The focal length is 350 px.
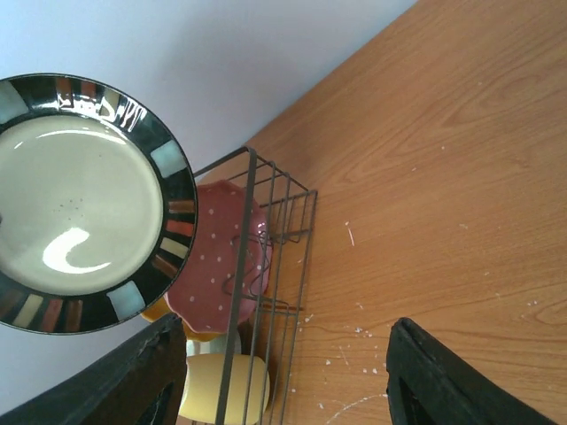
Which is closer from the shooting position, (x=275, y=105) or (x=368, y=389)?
(x=368, y=389)

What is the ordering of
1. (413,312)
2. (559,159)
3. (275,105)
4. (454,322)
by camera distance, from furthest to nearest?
(275,105), (413,312), (454,322), (559,159)

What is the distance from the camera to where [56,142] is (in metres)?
0.299

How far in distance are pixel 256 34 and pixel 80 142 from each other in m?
0.300

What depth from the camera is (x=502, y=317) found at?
265 mm

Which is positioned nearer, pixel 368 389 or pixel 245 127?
pixel 368 389

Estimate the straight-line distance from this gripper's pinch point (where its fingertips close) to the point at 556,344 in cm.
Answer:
24.0

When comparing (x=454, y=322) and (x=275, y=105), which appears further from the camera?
(x=275, y=105)

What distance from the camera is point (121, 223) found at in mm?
320

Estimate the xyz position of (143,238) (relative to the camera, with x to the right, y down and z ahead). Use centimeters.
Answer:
(-13.1, 2.6, 32.2)

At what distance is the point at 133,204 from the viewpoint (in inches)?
12.59

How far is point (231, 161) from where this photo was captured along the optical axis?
744mm

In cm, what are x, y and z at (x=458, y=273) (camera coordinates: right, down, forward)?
(15.3, 5.4, 30.1)

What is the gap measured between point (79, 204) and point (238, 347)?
11.98 inches

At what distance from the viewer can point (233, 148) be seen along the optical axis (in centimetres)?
74.9

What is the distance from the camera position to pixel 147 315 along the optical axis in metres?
0.424

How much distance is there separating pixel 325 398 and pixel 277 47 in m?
0.468

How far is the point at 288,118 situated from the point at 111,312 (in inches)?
16.47

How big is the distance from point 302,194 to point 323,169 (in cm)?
4.8

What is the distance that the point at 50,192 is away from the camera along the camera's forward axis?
30.3 cm

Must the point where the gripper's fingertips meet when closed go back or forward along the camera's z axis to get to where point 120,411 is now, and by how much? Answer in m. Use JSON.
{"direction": "back", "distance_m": 0.035}

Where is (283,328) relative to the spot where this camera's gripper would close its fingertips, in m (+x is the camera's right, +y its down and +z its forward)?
(0.000, 0.125, 0.369)

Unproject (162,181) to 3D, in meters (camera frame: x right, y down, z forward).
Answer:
(-0.110, -0.027, 0.316)

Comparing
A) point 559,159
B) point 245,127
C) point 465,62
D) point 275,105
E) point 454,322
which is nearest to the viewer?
point 559,159

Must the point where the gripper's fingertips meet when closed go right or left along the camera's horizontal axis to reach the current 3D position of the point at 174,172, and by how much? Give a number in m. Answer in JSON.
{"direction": "left", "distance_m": 0.100}

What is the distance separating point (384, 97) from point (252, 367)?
0.378 metres

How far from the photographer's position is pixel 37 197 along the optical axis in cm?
29.9
